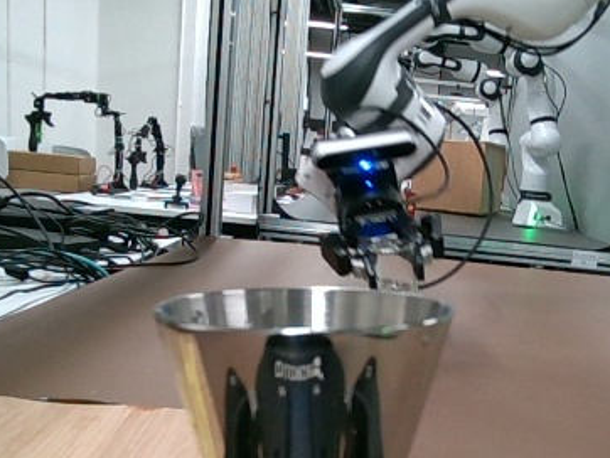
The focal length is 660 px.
the depth at the metal cup at x=304, y=378?
Options: 173 millimeters | 96 millimeters
96 millimeters

What's the straight distance from the metal cup at x=304, y=378 over to pixel x=42, y=253?
Options: 139 millimeters | 489 millimeters | 261 millimeters | 916 millimeters
916 millimeters

Estimate the real-world distance between pixel x=506, y=234 and pixel x=105, y=255.
Options: 229 millimeters | 790 millimeters | 1469 millimeters | 425 millimeters
1469 millimeters

At what distance from the camera does pixel x=506, y=234 appear?
Options: 2183 millimeters | 6528 millimeters | 3775 millimeters
2183 millimeters

what depth is pixel x=176, y=361 at
Options: 108 millimeters | 59 millimeters | 32 millimeters
108 millimeters

Give me the range from the camera to pixel x=177, y=413.
Options: 909 millimeters | 99 millimeters | 433 millimeters | 207 millimeters
433 millimeters

